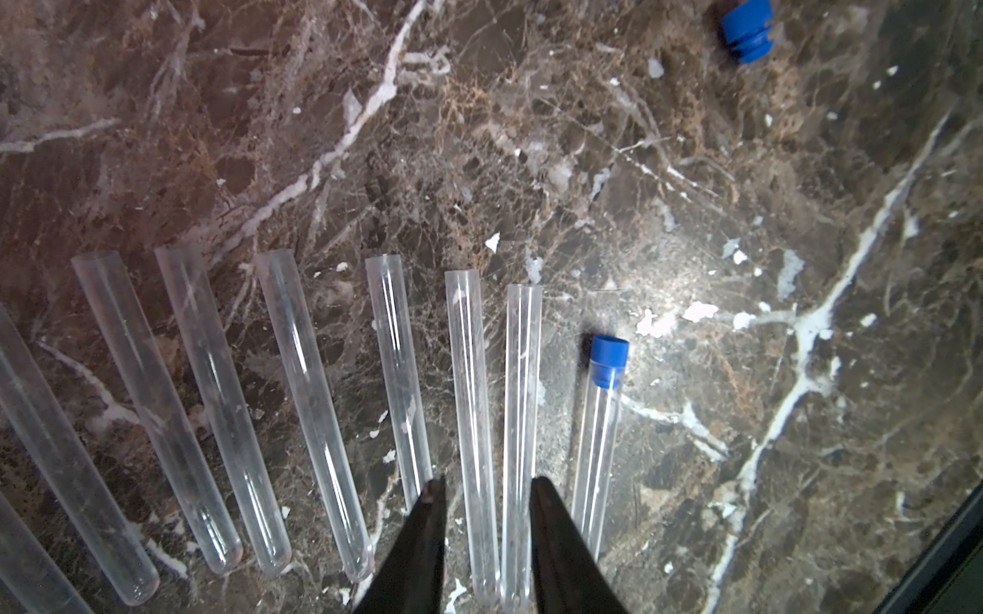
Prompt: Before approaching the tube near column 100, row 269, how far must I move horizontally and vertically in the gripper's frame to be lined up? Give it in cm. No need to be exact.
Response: left: 17, up: 3

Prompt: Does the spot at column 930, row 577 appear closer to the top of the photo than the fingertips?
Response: no

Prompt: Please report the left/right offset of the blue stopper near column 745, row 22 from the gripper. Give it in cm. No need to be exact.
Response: right: 10

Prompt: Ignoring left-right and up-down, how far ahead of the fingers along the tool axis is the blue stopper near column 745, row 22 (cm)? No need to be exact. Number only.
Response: 10

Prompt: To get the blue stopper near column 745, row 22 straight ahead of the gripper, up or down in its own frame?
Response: up

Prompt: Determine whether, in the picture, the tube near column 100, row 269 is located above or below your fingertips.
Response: above

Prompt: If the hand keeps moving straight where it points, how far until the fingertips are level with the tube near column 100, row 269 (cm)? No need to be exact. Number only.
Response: 8

